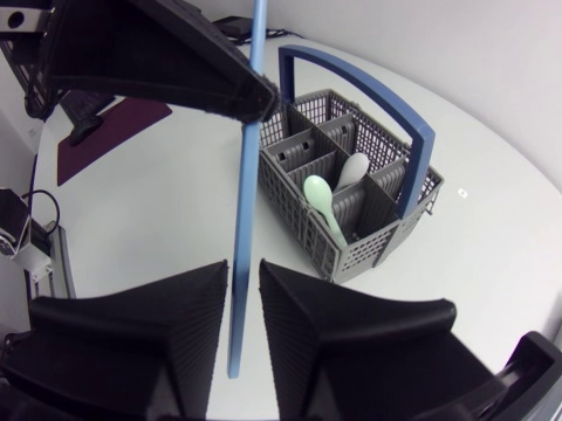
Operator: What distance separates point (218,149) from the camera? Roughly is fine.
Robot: 48 cm
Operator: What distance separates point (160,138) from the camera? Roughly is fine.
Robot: 52 cm
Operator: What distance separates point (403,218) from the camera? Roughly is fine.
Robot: 23 cm
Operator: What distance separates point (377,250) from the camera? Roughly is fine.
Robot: 28 cm
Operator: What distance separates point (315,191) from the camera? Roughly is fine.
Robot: 24 cm
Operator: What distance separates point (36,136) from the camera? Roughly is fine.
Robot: 169 cm
